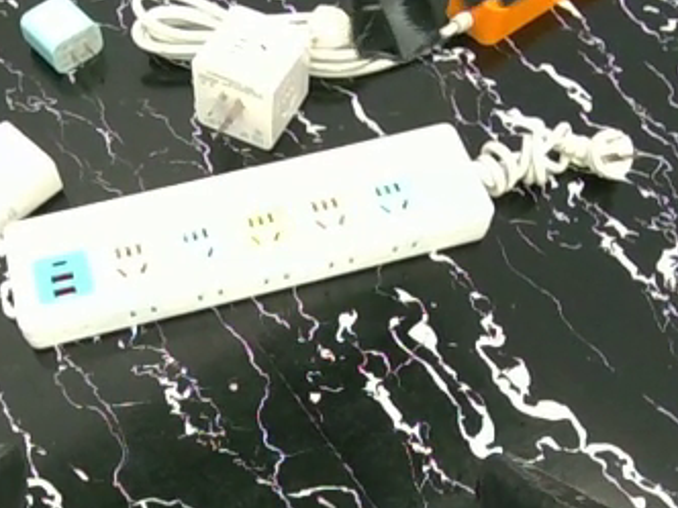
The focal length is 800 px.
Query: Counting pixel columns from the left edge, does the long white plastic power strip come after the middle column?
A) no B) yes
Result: A
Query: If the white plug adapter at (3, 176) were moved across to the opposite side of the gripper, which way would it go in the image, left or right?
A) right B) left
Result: A
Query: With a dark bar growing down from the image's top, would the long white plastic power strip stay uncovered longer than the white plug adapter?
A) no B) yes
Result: B
